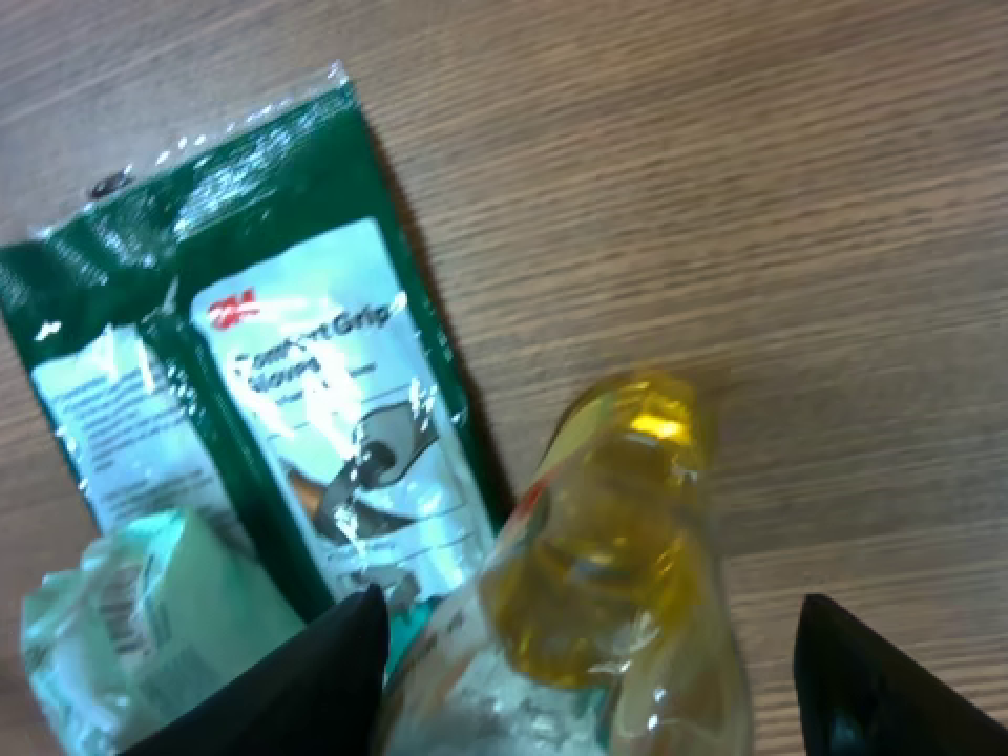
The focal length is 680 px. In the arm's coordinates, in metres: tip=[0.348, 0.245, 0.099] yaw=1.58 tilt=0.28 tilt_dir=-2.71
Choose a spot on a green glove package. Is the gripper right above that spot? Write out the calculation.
Green glove package: at (295, 389)
Spot straight below the gripper: (635, 433)
Offset right in the picture ≈ -0.097 m
Offset up in the picture ≈ 0.013 m
Picture right, in the arm's axes = (cos(yaw), sin(yaw)) = (cos(1.58), sin(1.58)) = (-0.009, 1.000)
Picture up, in the arm's axes = (-sin(yaw), cos(yaw)) = (-1.000, -0.009)
Move = offset right × picture right + offset up × picture up = -0.097 × (-0.009, 1.000) + 0.013 × (-1.000, -0.009) = (-0.012, -0.097) m
Target = tip + move = (0.348, 0.245) + (-0.012, -0.097) = (0.336, 0.148) m
Distance to move = √((-0.012)² + (-0.097)²) = 0.098 m
Lined up (within 0.02 m)? 0.098 ≥ 0.02, so no
